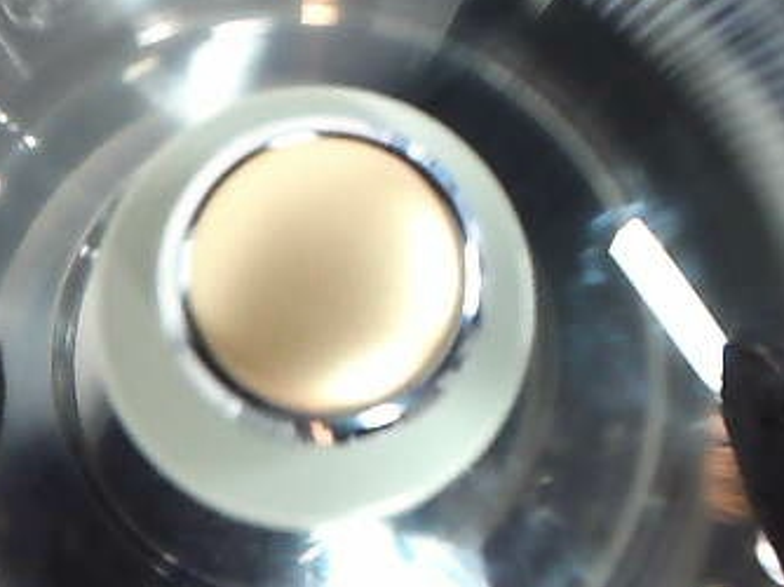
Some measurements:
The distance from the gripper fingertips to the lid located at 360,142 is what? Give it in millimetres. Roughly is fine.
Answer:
42
